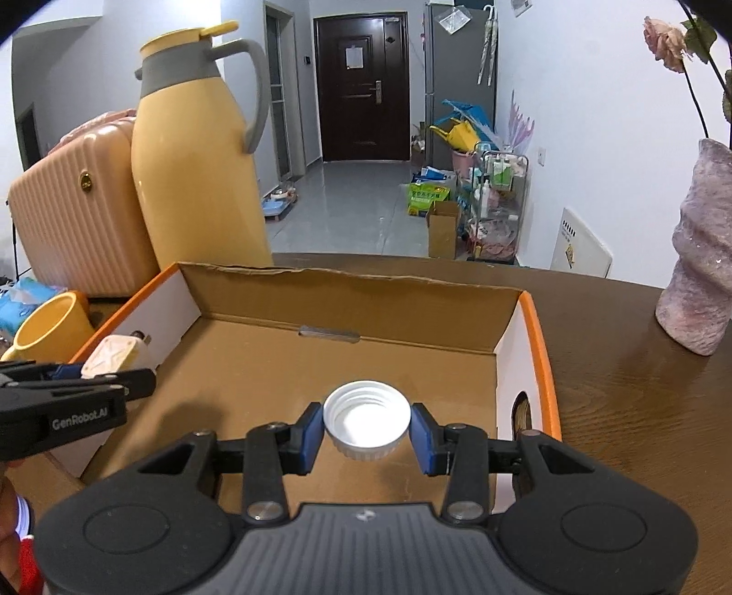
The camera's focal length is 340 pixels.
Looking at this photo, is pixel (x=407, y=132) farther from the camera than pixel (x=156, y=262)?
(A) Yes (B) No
A

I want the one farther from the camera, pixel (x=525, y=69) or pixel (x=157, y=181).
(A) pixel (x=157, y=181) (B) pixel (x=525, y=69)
B

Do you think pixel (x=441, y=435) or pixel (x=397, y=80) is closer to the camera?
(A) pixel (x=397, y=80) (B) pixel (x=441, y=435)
B

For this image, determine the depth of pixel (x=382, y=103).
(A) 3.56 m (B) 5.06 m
A

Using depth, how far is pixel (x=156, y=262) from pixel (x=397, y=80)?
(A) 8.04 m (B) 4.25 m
B

